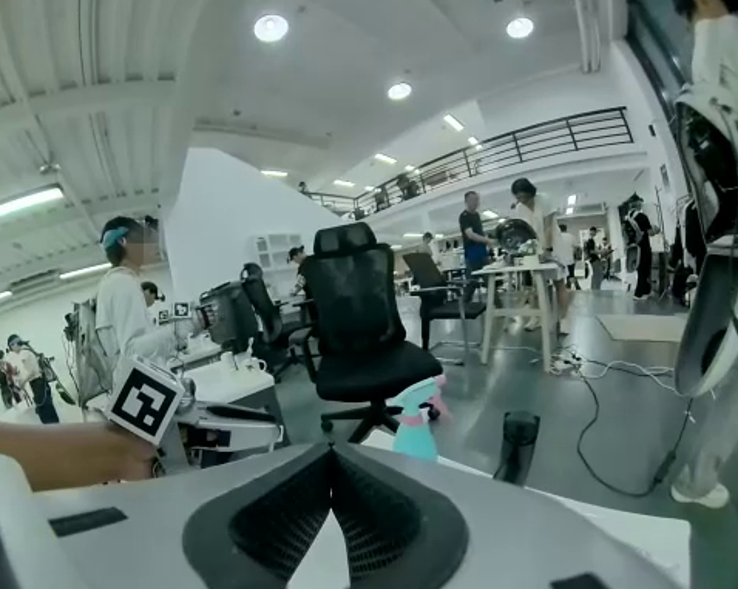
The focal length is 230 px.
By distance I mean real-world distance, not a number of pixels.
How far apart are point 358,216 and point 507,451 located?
696.5 cm

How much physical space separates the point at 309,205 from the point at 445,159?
13.992 feet

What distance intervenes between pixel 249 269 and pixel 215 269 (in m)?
1.281

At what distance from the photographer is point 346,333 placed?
4.026 ft

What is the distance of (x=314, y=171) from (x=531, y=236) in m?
6.454

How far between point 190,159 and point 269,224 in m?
1.590

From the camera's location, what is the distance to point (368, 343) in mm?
1244

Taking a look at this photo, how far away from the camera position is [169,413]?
0.155 m

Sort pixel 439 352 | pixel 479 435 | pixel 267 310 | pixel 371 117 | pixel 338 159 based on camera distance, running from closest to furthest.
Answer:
1. pixel 479 435
2. pixel 267 310
3. pixel 439 352
4. pixel 371 117
5. pixel 338 159

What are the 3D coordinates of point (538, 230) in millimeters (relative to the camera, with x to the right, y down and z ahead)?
(1540, -615, 1955)

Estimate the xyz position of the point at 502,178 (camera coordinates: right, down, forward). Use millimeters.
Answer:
(2876, -2532, 4648)

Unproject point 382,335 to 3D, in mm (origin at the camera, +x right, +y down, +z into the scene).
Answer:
(73, 219, 1256)

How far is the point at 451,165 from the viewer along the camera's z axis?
19.223 ft

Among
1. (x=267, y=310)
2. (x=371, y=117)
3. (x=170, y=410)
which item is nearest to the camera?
(x=170, y=410)

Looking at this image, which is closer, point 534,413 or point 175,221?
point 534,413

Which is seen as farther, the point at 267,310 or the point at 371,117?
the point at 371,117

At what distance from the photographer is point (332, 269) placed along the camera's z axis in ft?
4.150

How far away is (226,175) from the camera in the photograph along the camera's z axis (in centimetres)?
312.2

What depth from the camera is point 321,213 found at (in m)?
4.500

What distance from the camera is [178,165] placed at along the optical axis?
1728 millimetres

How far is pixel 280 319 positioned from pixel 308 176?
19.634ft

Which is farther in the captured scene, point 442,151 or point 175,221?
point 442,151

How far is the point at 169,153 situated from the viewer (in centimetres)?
150.2
